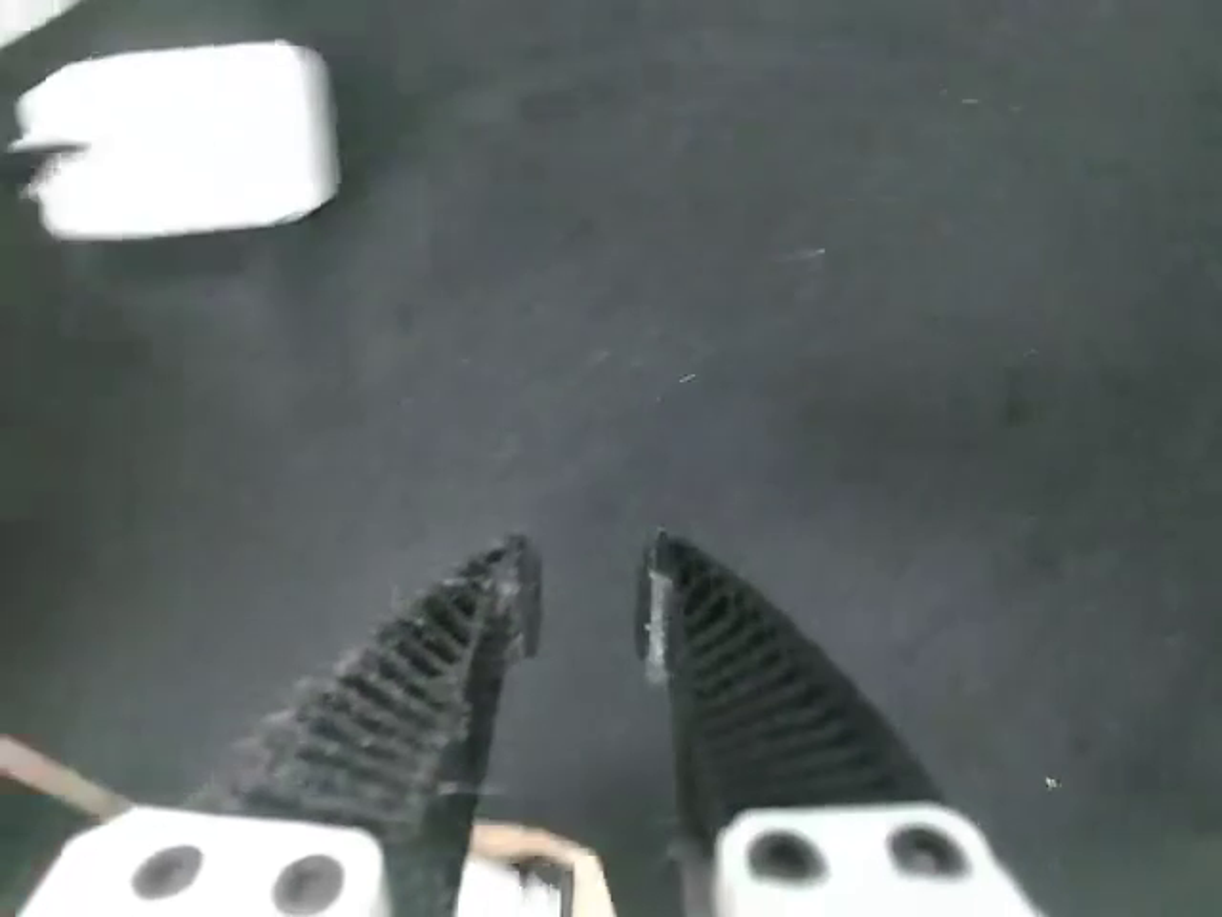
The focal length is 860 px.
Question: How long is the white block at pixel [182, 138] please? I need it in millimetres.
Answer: 60 mm

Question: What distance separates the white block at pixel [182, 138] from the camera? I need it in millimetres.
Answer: 183 mm

